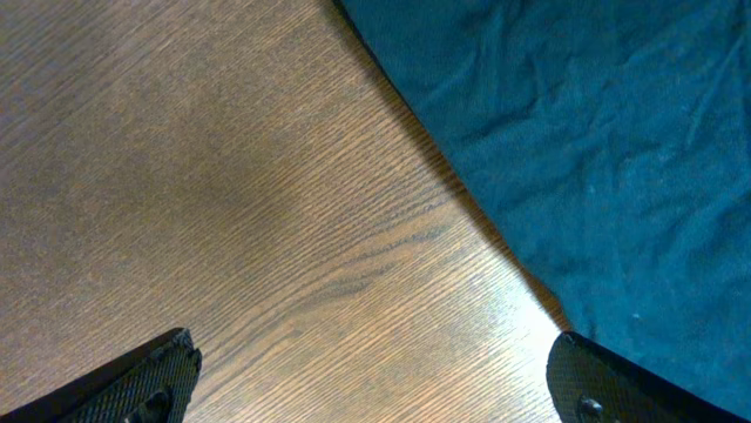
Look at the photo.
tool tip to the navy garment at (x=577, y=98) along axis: 0.120 m
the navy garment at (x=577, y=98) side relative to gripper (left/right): right
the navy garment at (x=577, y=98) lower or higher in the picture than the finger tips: higher
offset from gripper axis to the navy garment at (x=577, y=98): right: 0.100 m, up: 0.044 m
